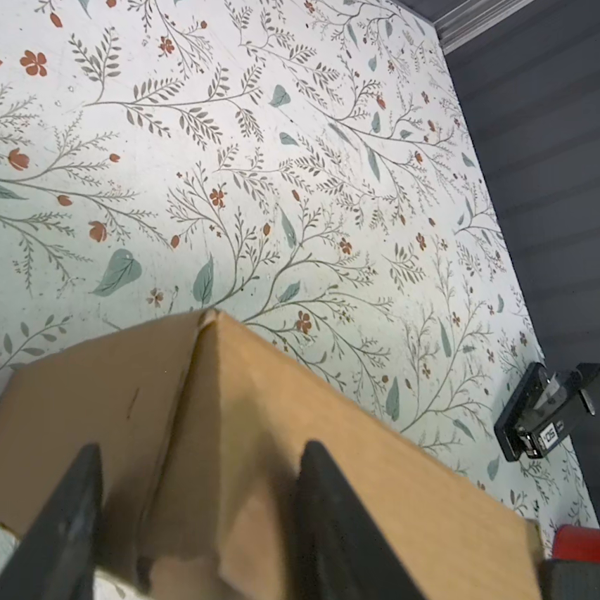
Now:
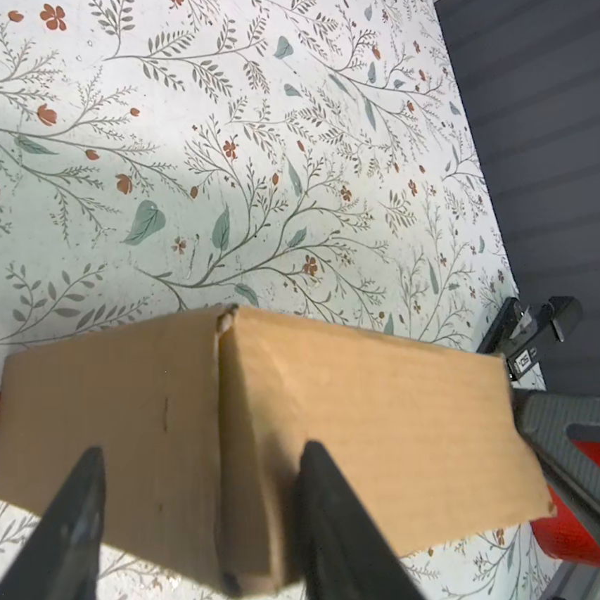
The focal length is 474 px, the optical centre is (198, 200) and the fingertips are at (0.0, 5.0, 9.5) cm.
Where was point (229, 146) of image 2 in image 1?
[217, 194]
